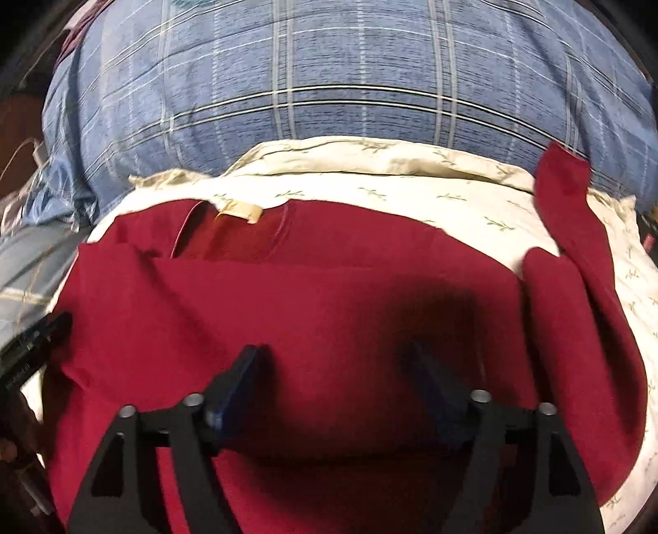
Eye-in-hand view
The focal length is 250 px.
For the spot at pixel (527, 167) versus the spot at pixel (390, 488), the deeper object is the spot at pixel (527, 167).
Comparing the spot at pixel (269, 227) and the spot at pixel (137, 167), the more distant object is the spot at pixel (137, 167).
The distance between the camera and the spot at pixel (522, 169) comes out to 19.1 cm.
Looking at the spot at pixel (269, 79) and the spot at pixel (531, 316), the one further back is the spot at pixel (269, 79).
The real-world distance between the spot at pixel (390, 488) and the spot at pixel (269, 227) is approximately 17.6 cm.
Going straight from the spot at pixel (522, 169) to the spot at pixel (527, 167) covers 1.1 cm.
